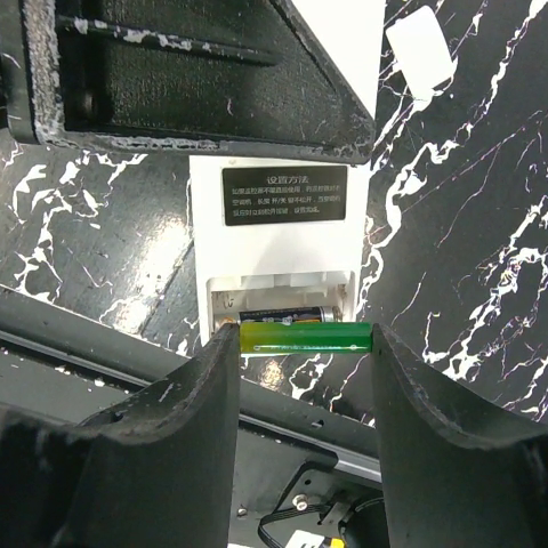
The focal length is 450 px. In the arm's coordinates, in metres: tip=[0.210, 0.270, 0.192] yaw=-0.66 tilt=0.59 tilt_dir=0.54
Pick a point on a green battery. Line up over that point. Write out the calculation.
Green battery: at (276, 339)
Where the gripper would land: (309, 337)
Gap right in the picture ≈ -0.011 m
Gap up in the picture ≈ 0.001 m
Picture right, in the arm's axes = (cos(yaw), sin(yaw)) = (cos(-0.66), sin(-0.66)) = (0.790, -0.613)
Picture up, in the arm's axes = (-sin(yaw), cos(yaw)) = (0.613, 0.790)
Move = gap right * picture right + gap up * picture up = -0.011 * (0.790, -0.613) + 0.001 * (0.613, 0.790) = (-0.008, 0.008) m
New position = tip + move = (0.210, 0.270) + (-0.008, 0.008) = (0.202, 0.278) m
Length of the move = sqrt((-0.008)^2 + 0.008^2) = 0.011 m
Lined up to begin with (within 0.02 m)? 0.011 < 0.02, so yes
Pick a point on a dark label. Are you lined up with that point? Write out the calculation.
Dark label: at (308, 193)
Where the gripper would land: (309, 337)
Gap right in the picture ≈ 0.000 m
Gap up in the picture ≈ 0.047 m
Picture right, in the arm's axes = (cos(yaw), sin(yaw)) = (cos(-0.66), sin(-0.66)) = (0.790, -0.613)
Picture up, in the arm's axes = (-sin(yaw), cos(yaw)) = (0.613, 0.790)
Move = gap right * picture right + gap up * picture up = 0.000 * (0.790, -0.613) + 0.047 * (0.613, 0.790) = (0.029, 0.037) m
New position = tip + move = (0.210, 0.270) + (0.029, 0.037) = (0.239, 0.307) m
Length of the move = sqrt(0.029^2 + 0.037^2) = 0.047 m
Lined up (within 0.02 m)? 0.047 >= 0.02, so no
